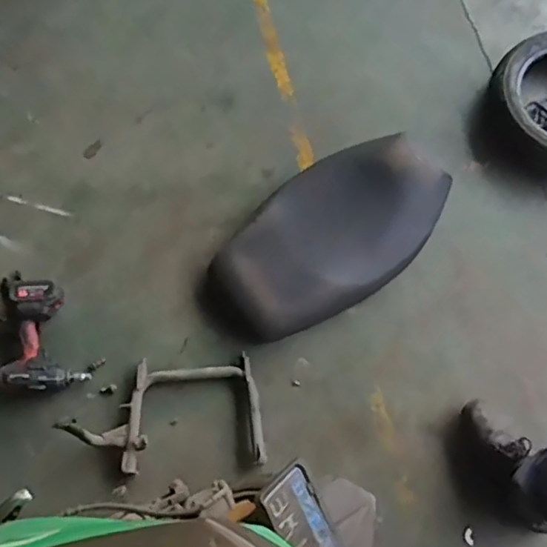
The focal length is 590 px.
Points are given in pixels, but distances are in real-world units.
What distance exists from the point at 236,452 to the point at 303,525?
0.56m

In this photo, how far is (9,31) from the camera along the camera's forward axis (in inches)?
68.26

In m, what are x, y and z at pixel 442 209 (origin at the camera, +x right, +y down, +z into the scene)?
(0.412, -0.156, 1.425)

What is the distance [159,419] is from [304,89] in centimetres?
95.2

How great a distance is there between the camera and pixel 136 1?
181.7cm

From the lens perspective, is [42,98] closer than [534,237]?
No

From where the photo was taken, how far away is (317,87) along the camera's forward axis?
161.4 cm

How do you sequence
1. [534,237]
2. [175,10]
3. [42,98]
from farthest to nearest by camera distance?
[175,10] → [42,98] → [534,237]

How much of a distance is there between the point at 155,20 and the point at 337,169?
0.85 meters

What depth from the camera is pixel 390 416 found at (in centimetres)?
129.8

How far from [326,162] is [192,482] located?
79.0cm

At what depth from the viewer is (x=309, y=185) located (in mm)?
1401

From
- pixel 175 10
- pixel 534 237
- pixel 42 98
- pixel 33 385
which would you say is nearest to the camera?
pixel 33 385

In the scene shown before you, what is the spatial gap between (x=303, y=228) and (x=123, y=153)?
0.52m

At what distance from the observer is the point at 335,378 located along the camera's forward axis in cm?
136.2

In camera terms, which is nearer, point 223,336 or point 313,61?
point 223,336

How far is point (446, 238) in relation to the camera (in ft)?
4.72

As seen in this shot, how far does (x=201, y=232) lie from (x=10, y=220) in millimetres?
512

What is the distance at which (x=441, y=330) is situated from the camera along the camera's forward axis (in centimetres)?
136.3

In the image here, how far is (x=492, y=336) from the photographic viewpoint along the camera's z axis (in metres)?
1.36

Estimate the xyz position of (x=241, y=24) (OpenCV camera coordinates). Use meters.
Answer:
(-0.100, -0.771, 1.817)

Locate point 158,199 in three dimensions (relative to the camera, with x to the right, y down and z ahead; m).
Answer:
(-0.304, -0.197, 1.554)
